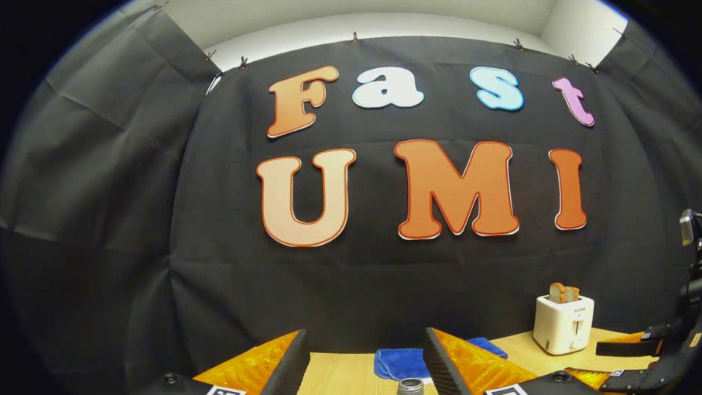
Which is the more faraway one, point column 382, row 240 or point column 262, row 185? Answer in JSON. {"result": "point column 262, row 185"}
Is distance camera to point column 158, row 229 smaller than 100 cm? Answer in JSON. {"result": true}
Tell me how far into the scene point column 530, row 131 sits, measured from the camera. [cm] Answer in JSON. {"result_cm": 65.6}
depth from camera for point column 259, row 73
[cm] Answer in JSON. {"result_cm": 90.5}
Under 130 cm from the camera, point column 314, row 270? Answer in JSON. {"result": true}
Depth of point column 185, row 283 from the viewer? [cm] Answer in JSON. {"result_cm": 65.6}
